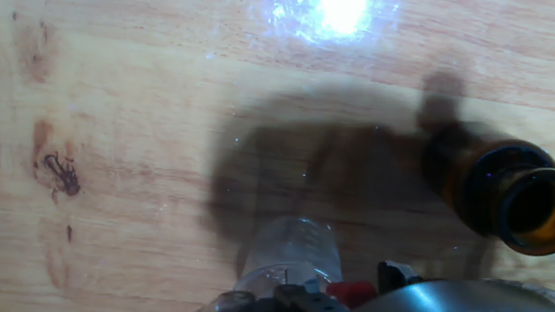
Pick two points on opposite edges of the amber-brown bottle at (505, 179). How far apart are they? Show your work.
Real size ~ 5.2 cm
Opposite edges: (480, 234), (523, 141)
Apparent size = sqrt((523 - 480)**2 + (234 - 141)**2) = 102 px
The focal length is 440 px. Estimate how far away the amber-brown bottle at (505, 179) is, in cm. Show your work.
Distance = focal length * real size / apparent size = 440 * 5.2 / 102 = 22.4 cm
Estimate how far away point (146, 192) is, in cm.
32.3
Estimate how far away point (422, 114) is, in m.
0.29
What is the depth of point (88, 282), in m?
0.35
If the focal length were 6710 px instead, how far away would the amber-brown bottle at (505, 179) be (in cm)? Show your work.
Distance = focal length * real size / apparent size = 6710 * 5.2 / 102 = 342.1 cm
